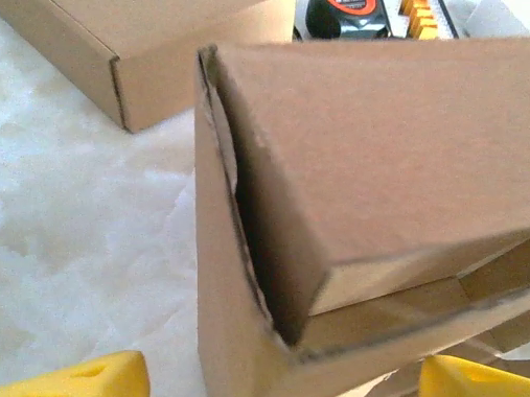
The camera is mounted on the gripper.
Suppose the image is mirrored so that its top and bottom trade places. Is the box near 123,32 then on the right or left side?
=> left
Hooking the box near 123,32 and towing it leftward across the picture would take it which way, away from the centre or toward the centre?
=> away from the centre
